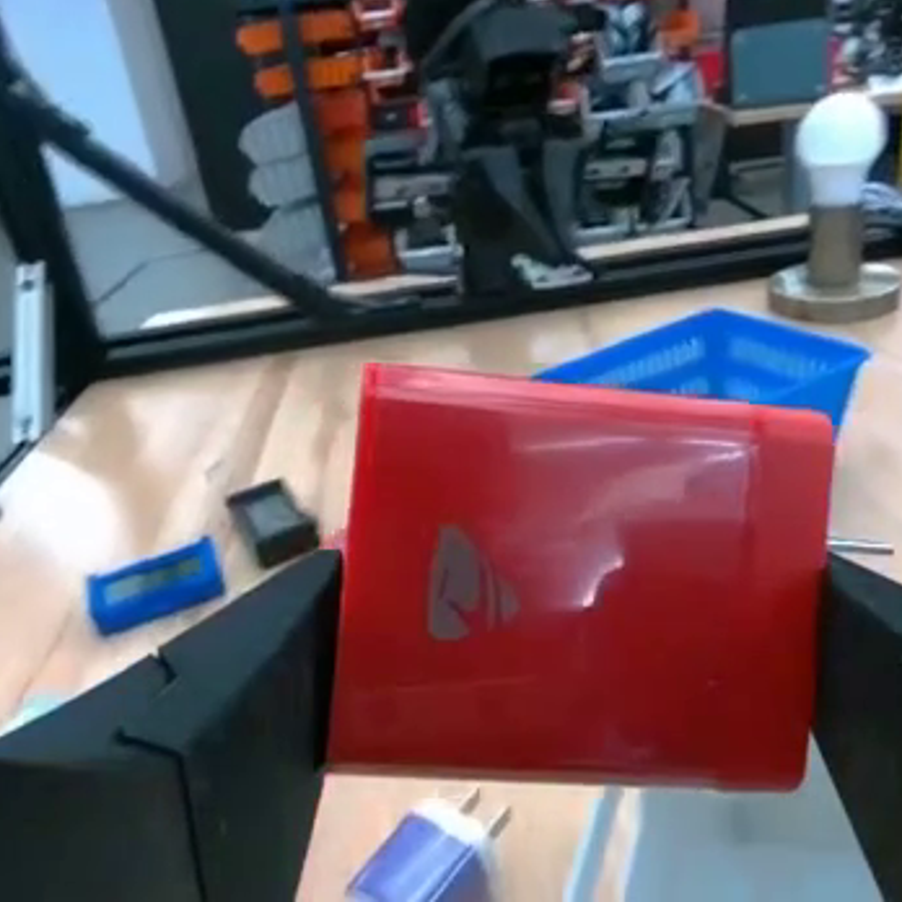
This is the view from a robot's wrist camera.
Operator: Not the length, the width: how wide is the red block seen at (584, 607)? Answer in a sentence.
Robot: The red block seen at (584, 607) has a width of 5.2 cm.
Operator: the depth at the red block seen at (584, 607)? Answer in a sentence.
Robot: The red block seen at (584, 607) lies at roughly 8.7 cm from the camera.
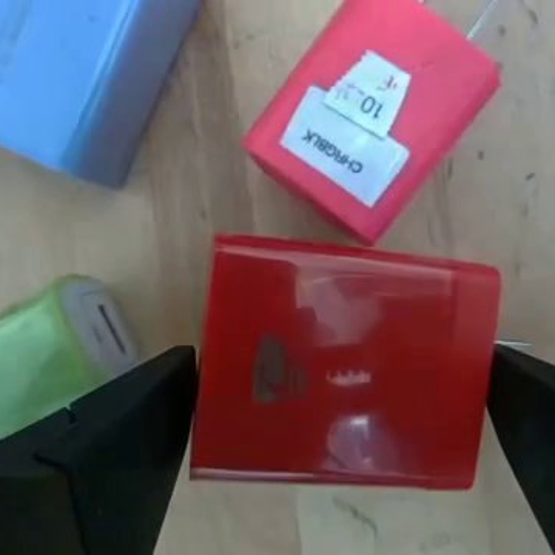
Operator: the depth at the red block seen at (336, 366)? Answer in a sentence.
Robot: The red block seen at (336, 366) lies at roughly 8.6 cm from the camera.
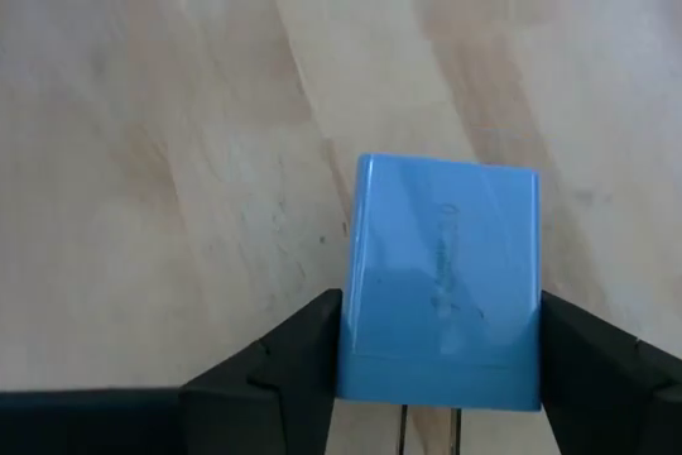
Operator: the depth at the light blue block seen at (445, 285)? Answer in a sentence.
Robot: The light blue block seen at (445, 285) lies at roughly 9.3 cm from the camera.
